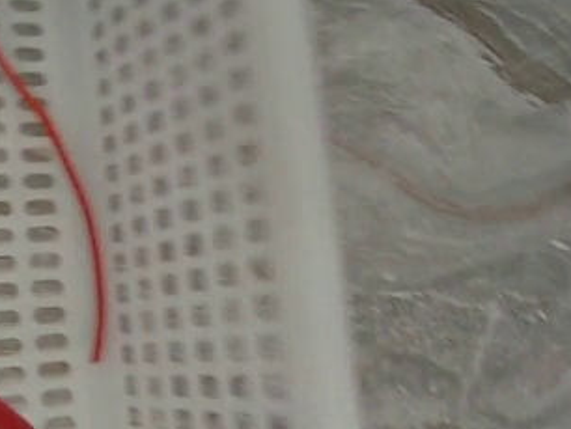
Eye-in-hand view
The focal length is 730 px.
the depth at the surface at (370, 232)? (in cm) About 32.6 cm.
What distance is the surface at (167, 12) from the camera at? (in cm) About 22.3 cm.
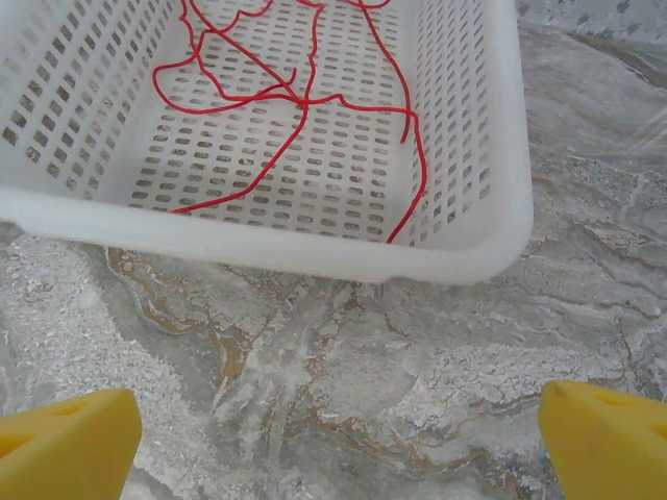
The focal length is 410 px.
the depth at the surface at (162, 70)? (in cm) About 30.0 cm.
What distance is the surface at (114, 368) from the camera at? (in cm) About 22.9 cm.
